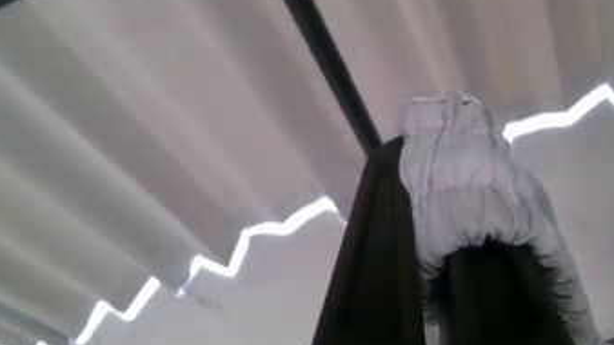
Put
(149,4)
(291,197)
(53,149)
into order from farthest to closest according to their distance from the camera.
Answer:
(291,197) > (53,149) > (149,4)

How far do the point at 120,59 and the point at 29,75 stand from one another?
17.7 centimetres

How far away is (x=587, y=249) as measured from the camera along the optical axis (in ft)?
4.150

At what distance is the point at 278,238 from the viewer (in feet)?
5.525

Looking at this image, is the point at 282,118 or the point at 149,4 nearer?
the point at 149,4

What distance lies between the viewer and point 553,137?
1.489m

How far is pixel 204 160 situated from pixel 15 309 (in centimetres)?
69.2

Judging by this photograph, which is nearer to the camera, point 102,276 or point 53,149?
point 53,149

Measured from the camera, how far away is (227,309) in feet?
5.268

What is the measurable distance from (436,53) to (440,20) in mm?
88

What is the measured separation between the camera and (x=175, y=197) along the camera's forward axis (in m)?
1.526

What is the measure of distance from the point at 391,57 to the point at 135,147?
2.052 feet

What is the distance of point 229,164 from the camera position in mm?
1492

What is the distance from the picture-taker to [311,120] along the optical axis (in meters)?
1.423

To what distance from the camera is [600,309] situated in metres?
1.176

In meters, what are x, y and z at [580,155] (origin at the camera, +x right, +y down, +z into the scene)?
(0.688, -0.044, 1.422)

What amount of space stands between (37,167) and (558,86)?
1.258 metres

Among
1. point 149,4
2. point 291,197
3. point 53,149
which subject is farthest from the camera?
point 291,197

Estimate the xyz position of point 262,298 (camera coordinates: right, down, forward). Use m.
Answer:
(-0.115, 0.333, 1.576)

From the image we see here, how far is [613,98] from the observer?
145.0cm

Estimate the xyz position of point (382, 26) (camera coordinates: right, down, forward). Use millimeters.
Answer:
(166, -320, 1277)

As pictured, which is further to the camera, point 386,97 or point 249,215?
point 249,215

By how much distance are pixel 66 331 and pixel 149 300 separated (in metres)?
0.254
